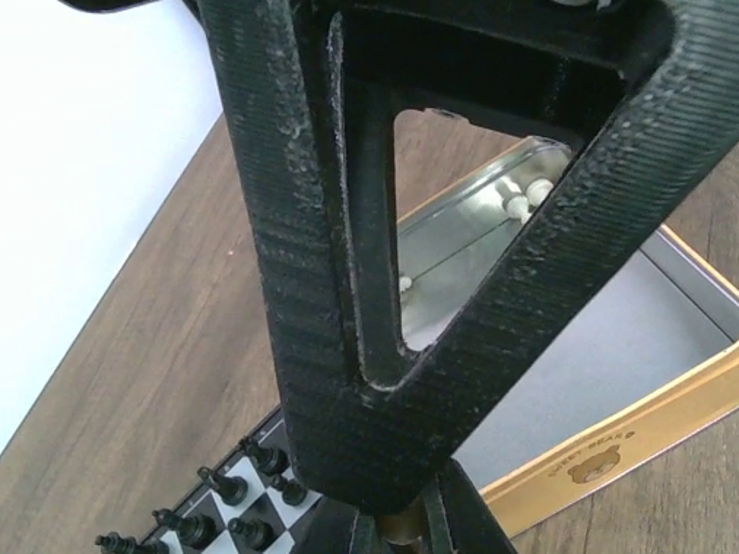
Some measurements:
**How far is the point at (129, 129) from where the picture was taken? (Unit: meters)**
0.696 m

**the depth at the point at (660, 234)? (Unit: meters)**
0.274 m

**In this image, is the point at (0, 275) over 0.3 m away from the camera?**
Yes

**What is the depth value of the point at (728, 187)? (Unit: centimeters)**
32.4 cm

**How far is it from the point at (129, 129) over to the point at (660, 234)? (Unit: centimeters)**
62.1 cm

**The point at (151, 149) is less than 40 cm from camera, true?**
No

